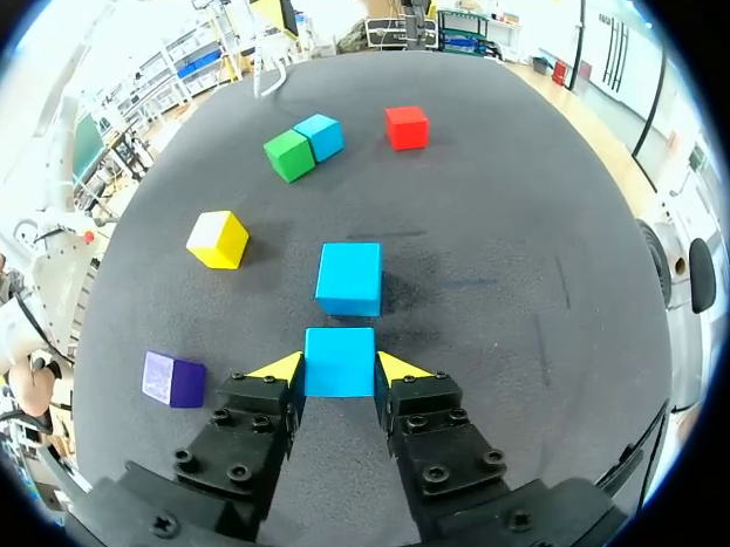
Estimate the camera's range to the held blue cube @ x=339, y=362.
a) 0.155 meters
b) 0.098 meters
b
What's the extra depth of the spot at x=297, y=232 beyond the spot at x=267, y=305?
0.023 meters
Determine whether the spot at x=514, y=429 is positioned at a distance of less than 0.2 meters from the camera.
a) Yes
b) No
a
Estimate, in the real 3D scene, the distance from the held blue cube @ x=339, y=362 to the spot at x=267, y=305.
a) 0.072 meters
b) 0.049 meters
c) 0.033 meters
a
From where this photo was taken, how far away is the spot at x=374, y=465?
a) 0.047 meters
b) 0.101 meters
b
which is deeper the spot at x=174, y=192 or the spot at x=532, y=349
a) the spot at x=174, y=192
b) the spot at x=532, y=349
a
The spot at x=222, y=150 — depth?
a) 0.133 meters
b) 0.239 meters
b
